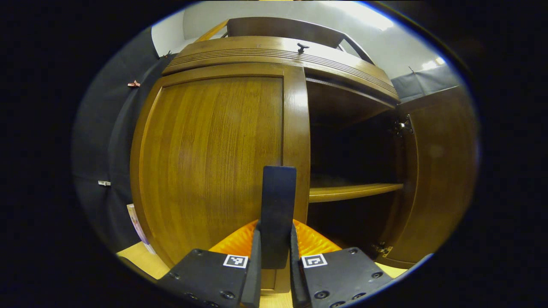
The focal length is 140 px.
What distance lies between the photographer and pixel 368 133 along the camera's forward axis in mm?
362

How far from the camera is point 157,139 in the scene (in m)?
0.152

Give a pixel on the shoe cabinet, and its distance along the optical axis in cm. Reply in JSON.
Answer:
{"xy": [239, 141], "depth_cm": 16.5}

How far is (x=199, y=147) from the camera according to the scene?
158 mm

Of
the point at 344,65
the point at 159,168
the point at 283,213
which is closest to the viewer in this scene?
the point at 283,213

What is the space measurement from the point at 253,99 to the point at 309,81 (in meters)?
0.125

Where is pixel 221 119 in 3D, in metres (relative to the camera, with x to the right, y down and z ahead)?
(-0.067, -0.053, 0.165)

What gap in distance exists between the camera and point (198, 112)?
0.538 feet

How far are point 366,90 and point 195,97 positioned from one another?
0.338 metres

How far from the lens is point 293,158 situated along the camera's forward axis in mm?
167

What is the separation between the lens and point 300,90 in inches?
6.91

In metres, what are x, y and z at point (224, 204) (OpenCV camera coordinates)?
(-0.059, 0.069, 0.153)

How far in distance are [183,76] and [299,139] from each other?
24.0cm

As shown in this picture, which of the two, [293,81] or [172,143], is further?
[293,81]

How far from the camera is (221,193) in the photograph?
154mm

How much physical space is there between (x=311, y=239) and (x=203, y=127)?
18.8 cm

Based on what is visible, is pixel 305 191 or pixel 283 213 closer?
pixel 283 213

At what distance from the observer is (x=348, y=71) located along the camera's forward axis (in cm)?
20.5
